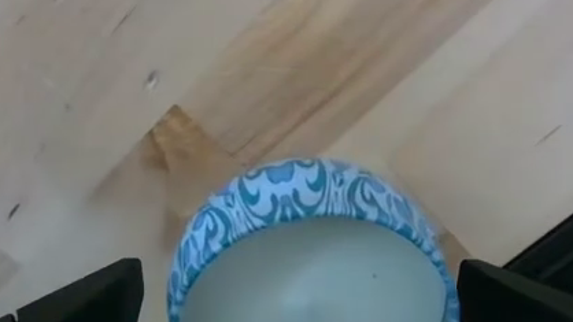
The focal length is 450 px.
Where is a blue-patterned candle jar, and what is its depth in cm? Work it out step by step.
Location: (315, 307)
Edges: (167, 307), (456, 294)
Size in pixels = √((456 − 167)² + (307 − 294)²) = 289 px
Physical size ≈ 5.9 cm
Depth = focal length × physical size ÷ size in pixels = 450 × 5.9 ÷ 289 = 9.2 cm
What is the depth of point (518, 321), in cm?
8.6
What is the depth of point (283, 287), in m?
0.093
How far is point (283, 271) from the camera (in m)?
0.091
